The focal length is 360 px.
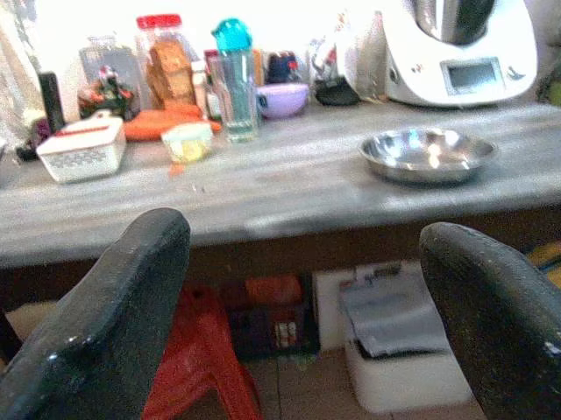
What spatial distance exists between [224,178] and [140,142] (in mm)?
332

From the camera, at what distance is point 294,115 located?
81.6cm

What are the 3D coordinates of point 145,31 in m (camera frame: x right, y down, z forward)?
(-0.315, -0.416, 0.813)

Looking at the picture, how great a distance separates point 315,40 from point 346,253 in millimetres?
711

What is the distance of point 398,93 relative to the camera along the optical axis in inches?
31.30

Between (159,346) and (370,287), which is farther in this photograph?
(370,287)

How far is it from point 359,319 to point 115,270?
2.746ft

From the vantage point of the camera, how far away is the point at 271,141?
63.3 centimetres

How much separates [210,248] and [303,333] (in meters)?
0.767

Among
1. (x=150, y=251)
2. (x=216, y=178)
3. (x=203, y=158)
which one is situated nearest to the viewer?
(x=150, y=251)

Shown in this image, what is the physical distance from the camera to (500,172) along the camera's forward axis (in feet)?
1.342

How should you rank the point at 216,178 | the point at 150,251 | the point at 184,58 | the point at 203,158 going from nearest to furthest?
1. the point at 150,251
2. the point at 216,178
3. the point at 203,158
4. the point at 184,58

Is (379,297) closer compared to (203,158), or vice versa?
(203,158)

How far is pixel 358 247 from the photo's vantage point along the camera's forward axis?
0.378 metres

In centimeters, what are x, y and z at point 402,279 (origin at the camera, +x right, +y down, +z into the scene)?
(32.2, 18.2, 93.4)

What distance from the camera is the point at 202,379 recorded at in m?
0.618

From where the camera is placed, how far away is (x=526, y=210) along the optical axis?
0.371 metres

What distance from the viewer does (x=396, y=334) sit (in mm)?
804

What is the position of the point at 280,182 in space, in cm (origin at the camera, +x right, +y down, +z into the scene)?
(-0.2, -3.6, 44.7)

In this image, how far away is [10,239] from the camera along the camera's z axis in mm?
377

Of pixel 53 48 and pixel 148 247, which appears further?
pixel 53 48

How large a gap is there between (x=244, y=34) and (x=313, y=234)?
467 millimetres

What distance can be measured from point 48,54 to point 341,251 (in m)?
0.939
